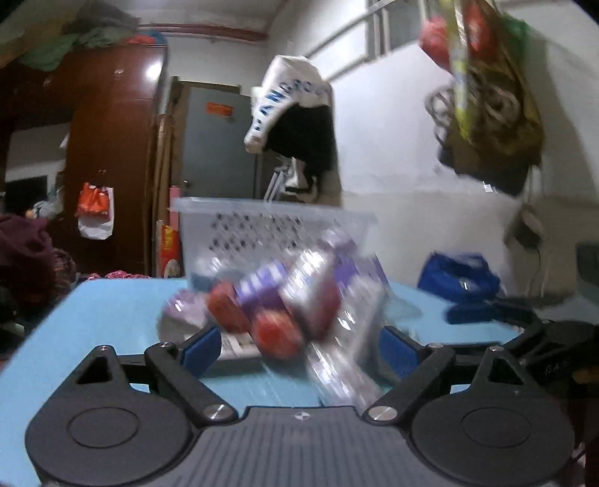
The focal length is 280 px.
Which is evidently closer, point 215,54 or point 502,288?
point 502,288

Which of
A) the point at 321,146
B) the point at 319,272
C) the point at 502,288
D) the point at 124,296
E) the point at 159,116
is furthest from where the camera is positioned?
the point at 159,116

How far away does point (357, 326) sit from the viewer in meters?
0.20

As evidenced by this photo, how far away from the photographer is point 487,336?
0.29m

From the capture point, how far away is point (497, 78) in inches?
15.70

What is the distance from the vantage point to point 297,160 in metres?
1.42

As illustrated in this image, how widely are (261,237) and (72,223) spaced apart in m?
2.38

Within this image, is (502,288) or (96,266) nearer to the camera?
(502,288)

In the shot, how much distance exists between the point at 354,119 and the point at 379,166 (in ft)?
1.09

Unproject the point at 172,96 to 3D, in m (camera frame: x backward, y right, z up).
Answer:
(-2.309, -1.325, 1.775)

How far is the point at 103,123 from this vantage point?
5.526 ft

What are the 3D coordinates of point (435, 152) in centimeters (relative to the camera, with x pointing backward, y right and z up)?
(-84.3, 48.0, 40.1)

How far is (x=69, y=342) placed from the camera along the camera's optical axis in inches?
7.43

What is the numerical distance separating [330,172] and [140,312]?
1362mm

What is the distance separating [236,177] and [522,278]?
8.525 ft

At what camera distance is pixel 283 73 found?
3.848 ft

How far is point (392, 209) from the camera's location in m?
1.07

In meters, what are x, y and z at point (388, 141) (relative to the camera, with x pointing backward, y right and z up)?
(-1.054, 0.376, 0.527)

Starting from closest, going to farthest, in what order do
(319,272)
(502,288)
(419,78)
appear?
(319,272) → (502,288) → (419,78)

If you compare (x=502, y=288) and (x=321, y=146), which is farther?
(x=321, y=146)

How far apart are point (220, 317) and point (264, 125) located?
1.17m

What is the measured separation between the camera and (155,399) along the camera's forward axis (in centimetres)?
6.0

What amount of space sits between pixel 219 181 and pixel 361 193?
1.79m
